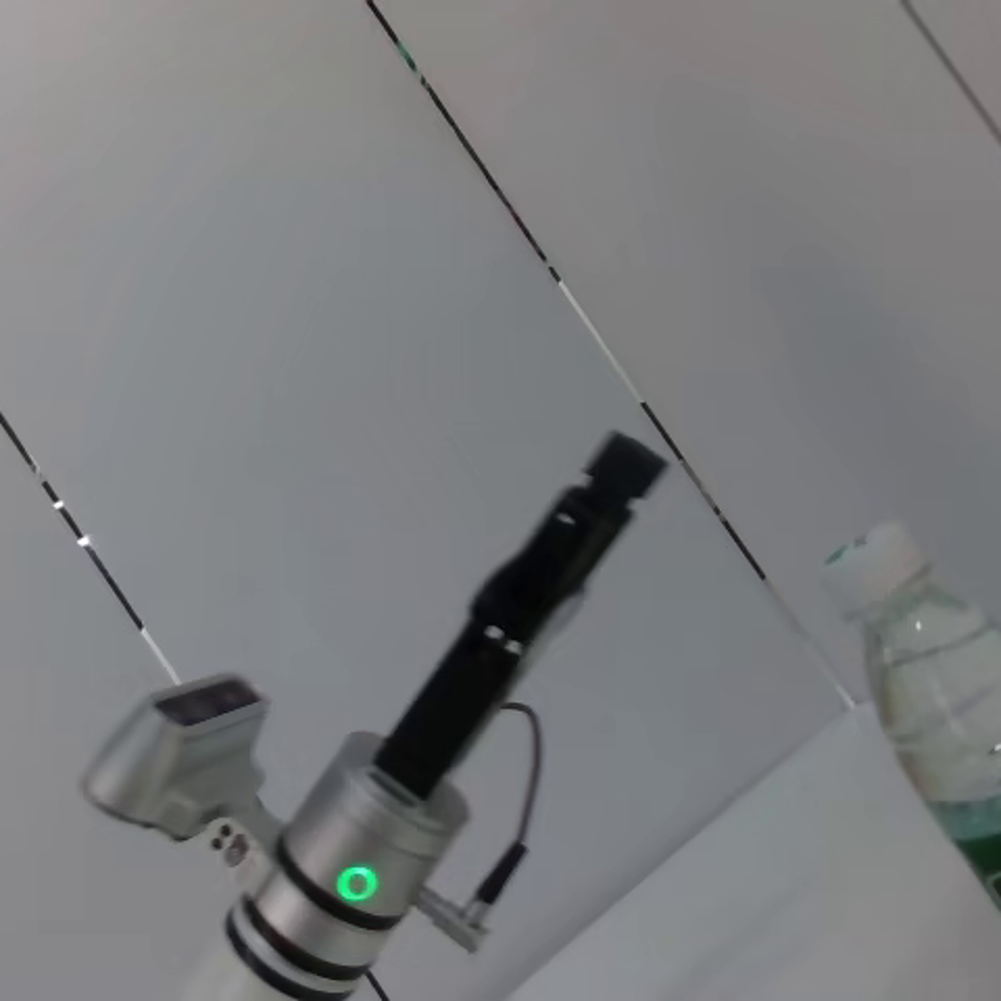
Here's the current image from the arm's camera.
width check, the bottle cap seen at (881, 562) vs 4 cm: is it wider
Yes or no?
no

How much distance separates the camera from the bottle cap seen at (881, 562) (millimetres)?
Its depth is about 423 mm.

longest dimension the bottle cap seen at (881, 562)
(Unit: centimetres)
About 3.3 cm.

